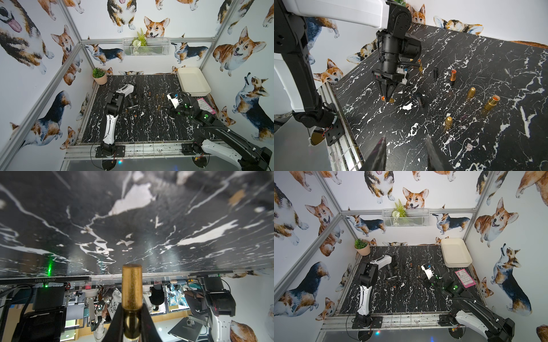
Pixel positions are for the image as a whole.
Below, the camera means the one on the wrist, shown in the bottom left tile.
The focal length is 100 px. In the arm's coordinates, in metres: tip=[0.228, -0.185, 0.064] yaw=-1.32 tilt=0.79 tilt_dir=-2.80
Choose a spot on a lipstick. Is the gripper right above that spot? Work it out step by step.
Lipstick: pixel (132, 286)
Where the gripper would land: (130, 254)
Error right in the image ≈ 0.001 m
Error up in the image ≈ 0.028 m (measured in the arm's xy plane; from this camera angle, the point appears below the landing spot)
Image right, in the arm's axes = (cos(yaw), sin(yaw)) = (cos(-1.32), sin(-1.32)) = (0.248, -0.969)
Image up, in the arm's axes = (-sin(yaw), cos(yaw)) = (0.969, 0.248)
Move = error right × image right + error up × image up = 0.001 × (0.248, -0.969) + 0.028 × (0.969, 0.248) = (0.027, 0.006) m
Target = tip + move = (0.228, -0.185) + (0.027, 0.006) = (0.255, -0.179) m
Distance to move = √(0.027² + 0.006²) = 0.028 m
Lined up (within 0.02 m)? 0.028 ≥ 0.02, so no
